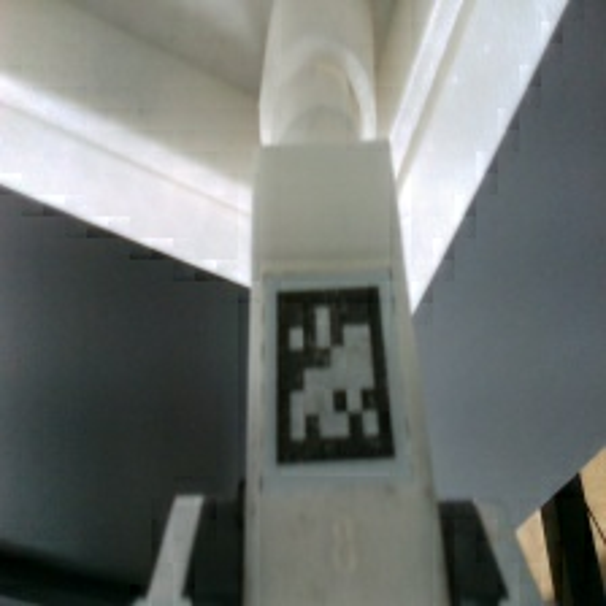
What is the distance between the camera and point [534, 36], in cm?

10.6

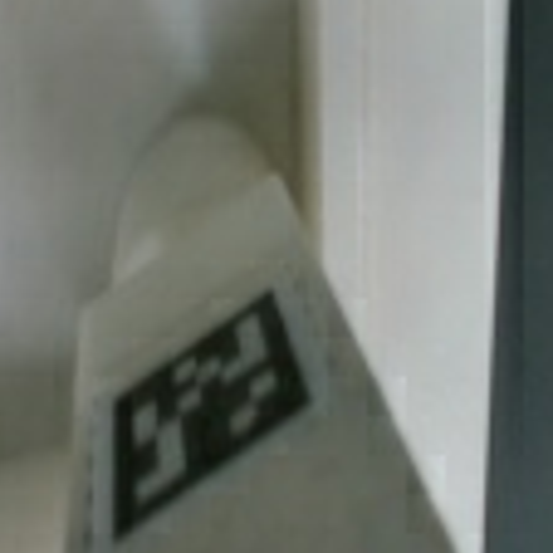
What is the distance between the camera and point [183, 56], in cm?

14.0

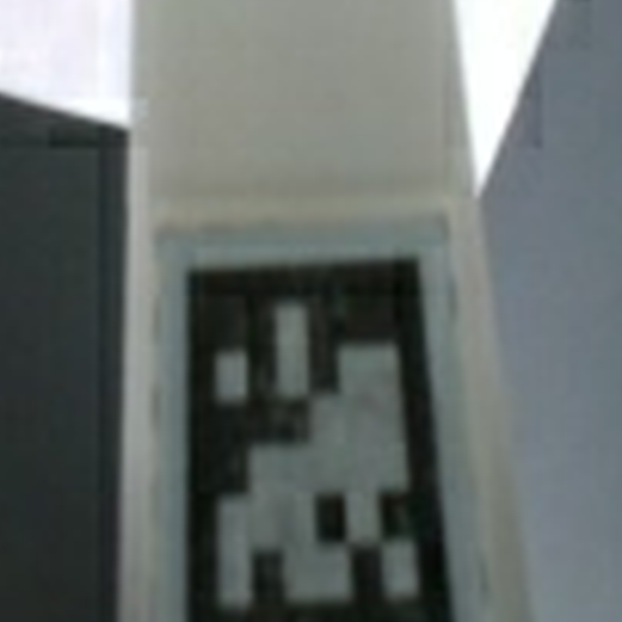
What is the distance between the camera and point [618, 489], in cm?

28.4

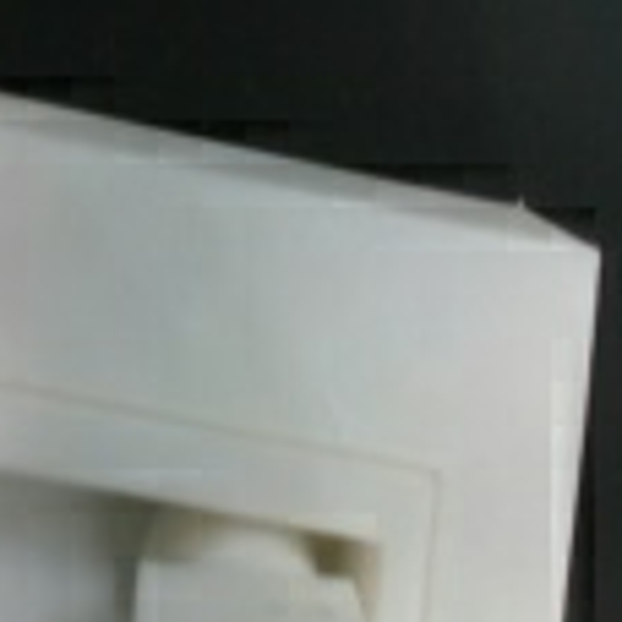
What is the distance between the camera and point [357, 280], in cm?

12.1

